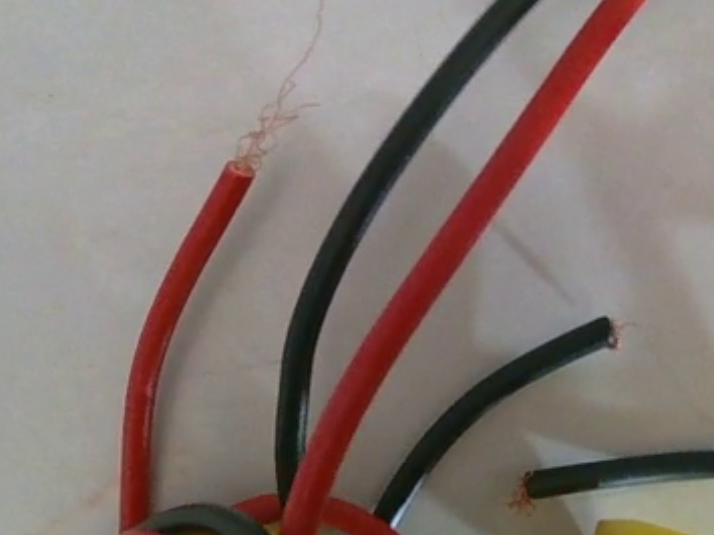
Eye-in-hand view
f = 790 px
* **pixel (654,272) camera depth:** 3.5 in
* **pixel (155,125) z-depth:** 3.6 in
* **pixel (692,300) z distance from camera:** 3.5 in
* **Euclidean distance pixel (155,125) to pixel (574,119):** 1.9 in
